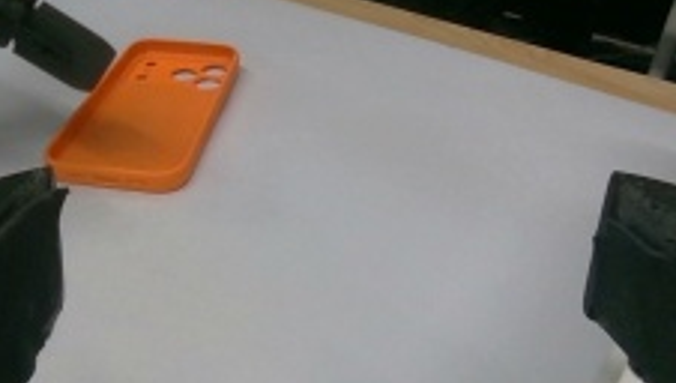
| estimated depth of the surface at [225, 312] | 247 mm |
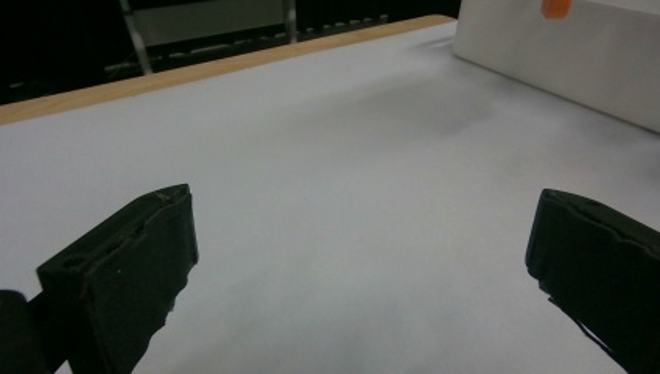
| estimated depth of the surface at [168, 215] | 77 mm |
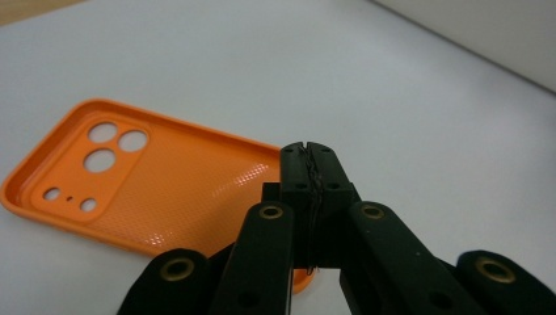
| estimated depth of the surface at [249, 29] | 248 mm |
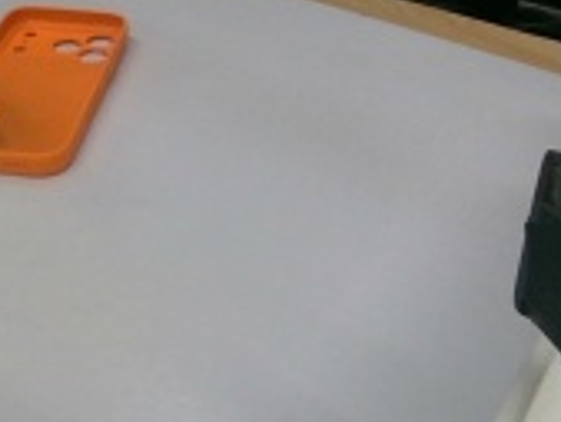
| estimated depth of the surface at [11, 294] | 247 mm |
